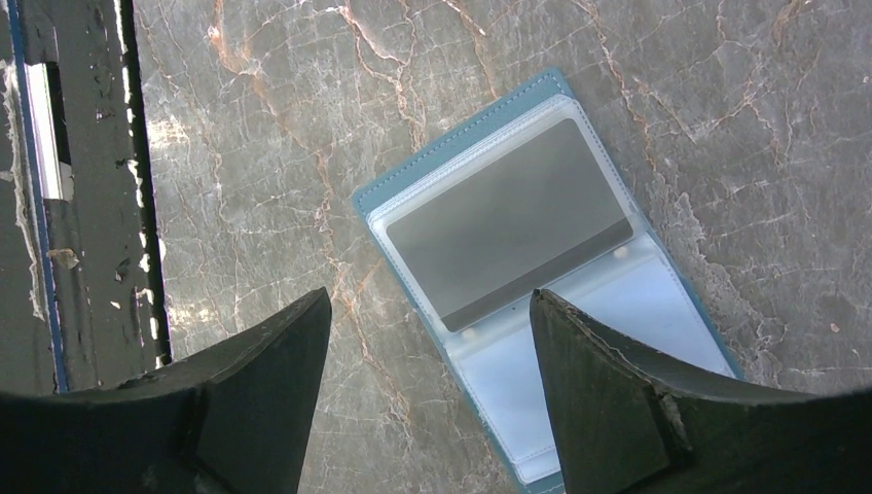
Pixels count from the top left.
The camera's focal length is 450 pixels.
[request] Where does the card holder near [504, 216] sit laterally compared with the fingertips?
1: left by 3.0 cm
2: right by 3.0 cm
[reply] 2
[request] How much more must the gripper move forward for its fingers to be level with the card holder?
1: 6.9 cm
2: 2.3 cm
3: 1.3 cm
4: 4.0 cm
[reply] 4
